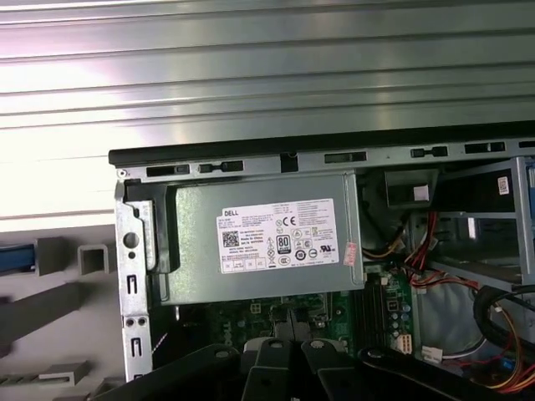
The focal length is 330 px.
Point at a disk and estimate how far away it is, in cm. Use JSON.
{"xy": [17, 256], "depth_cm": 30.3}
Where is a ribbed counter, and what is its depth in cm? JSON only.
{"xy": [267, 75], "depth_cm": 37.6}
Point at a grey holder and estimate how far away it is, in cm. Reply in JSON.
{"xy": [93, 260], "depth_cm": 33.7}
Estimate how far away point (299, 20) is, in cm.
37.8
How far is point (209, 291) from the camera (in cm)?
21.4
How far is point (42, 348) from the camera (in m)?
0.35
